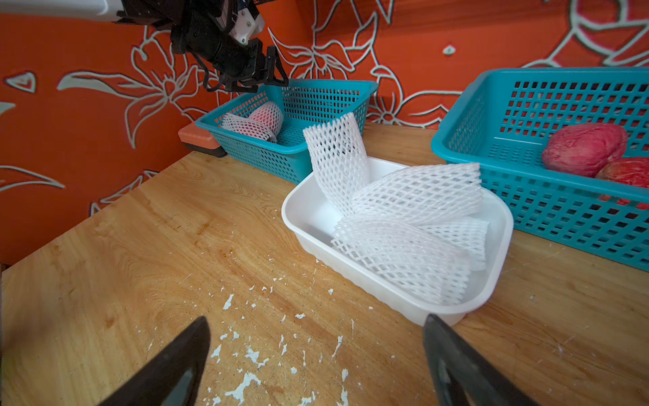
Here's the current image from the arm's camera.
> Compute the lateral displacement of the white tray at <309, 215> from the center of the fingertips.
About 0.6 in left, I think.
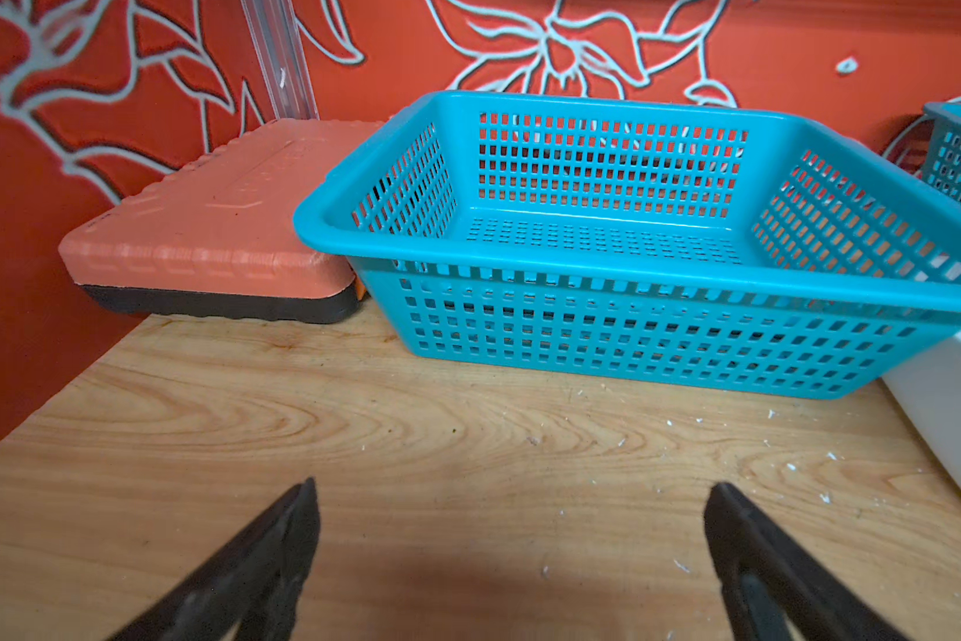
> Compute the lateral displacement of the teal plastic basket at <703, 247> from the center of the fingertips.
About 7.0 in right, I think.
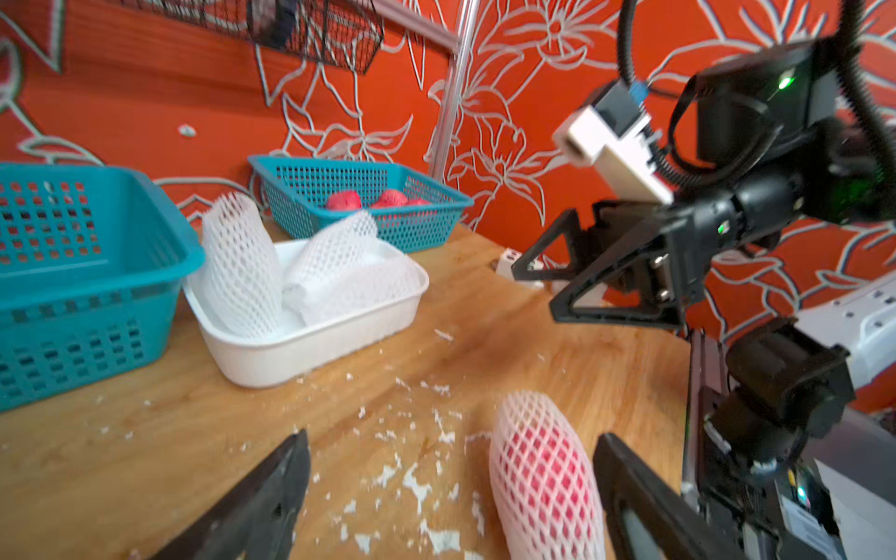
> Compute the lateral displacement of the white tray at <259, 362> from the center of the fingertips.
About 6.5 in left, I think.
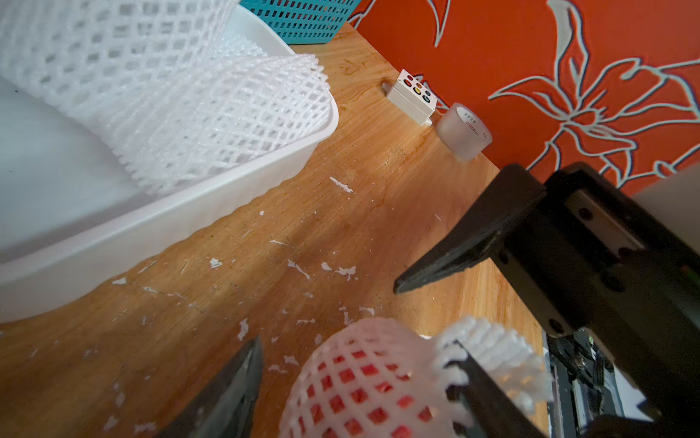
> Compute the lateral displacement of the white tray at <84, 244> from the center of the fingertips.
About 3.7 in left, I think.
